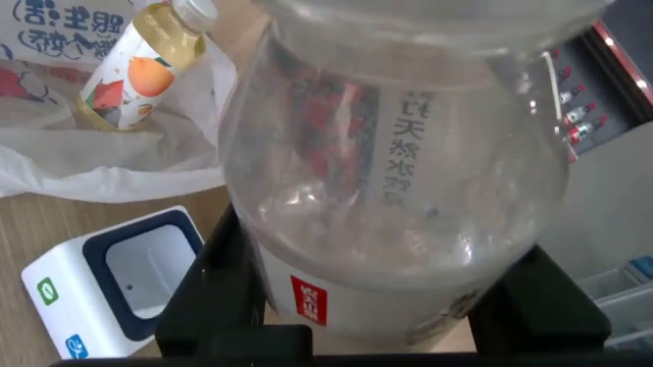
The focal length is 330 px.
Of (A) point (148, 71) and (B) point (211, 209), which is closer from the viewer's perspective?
(A) point (148, 71)

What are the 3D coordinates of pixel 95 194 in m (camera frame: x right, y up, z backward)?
(-0.190, -0.010, -0.273)

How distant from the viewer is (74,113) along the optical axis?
0.349 m

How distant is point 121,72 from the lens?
1.076 ft

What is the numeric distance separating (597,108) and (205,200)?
70.94 inches

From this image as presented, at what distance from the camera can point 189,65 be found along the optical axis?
1.096 feet

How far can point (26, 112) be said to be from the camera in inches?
12.26

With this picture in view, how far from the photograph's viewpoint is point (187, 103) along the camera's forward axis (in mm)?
460

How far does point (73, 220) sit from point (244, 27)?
430 millimetres

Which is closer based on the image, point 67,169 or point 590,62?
point 67,169

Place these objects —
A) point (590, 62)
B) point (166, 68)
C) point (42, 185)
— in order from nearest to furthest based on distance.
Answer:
point (42, 185)
point (166, 68)
point (590, 62)

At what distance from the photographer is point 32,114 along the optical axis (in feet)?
1.034

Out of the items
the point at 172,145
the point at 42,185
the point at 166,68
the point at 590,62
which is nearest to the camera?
the point at 42,185

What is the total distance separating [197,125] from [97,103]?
13.1 cm

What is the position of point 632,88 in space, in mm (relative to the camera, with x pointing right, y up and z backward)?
(1336, 410, -1428)

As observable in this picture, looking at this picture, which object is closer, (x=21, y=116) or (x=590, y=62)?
(x=21, y=116)

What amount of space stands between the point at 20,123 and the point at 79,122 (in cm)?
5.0

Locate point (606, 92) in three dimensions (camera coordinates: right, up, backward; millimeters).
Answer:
(1281, 410, -1492)

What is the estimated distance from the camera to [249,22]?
1.909 ft

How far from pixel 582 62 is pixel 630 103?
0.895 ft

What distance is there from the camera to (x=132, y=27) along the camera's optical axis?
12.06 inches

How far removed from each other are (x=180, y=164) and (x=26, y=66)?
17.1 cm

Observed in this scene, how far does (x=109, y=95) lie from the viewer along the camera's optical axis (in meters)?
0.343
